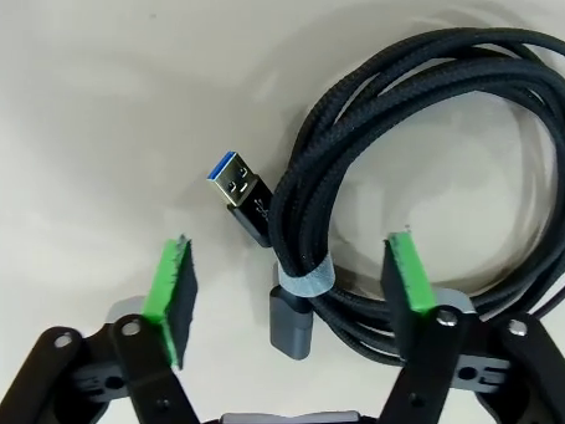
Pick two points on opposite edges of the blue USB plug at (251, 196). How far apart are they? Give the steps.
Real span ≈ 1.4 cm
Endpoints: (232, 213), (266, 185)
Span in the image = √((266 - 232)² + (213 - 185)²) = 44 px
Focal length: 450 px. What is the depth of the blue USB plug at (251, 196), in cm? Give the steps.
Depth = focal length × real span / span in the image = 450 × 1.4 / 44 = 14.3 cm
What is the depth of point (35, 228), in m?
0.15
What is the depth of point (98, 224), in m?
0.15
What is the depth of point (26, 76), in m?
0.13
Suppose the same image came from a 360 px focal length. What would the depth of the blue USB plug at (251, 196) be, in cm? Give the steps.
Depth = focal length × real span / span in the image = 360 × 1.4 / 44 = 11.5 cm
